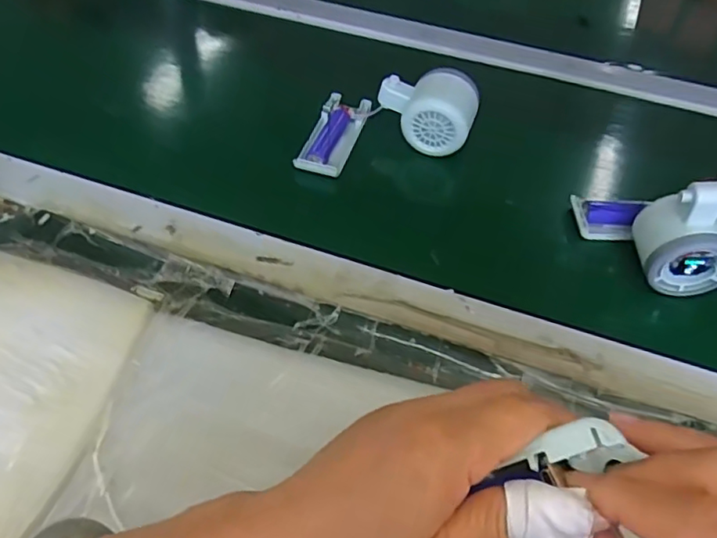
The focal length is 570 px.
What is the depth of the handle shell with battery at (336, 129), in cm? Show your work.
Edge pixels: (362, 99), (322, 175)
Physical size ≈ 7.7 cm
Apparent size = sqrt((362 - 322)^2 + (175 - 99)^2) = 86 px
Distance = focal length * physical size / apparent size = 570 * 7.7 / 86 = 51.0 cm
